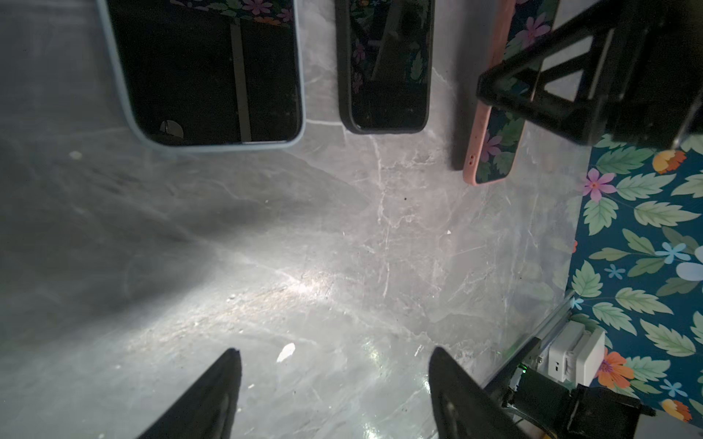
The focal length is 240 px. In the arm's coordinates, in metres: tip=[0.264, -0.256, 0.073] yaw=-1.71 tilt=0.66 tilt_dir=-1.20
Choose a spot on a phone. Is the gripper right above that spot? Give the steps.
Phone: pixel (384, 29)
Where the gripper would land: (274, 299)
Error right in the picture ≈ 0.069 m
Error up in the picture ≈ 0.150 m
Picture right, in the arm's axes = (cos(yaw), sin(yaw)) = (cos(-1.71), sin(-1.71)) = (-0.139, -0.990)
Picture up, in the arm's axes = (-sin(yaw), cos(yaw)) = (0.990, -0.139)
Move = error right × picture right + error up × picture up = 0.069 × (-0.139, -0.990) + 0.150 × (0.990, -0.139) = (0.139, -0.089) m
Goal = tip + move = (0.264, -0.256) + (0.139, -0.089) = (0.403, -0.345) m
Distance to move = √(0.139² + (-0.089)²) = 0.165 m
Lined up (within 0.02 m)? 0.165 ≥ 0.02, so no
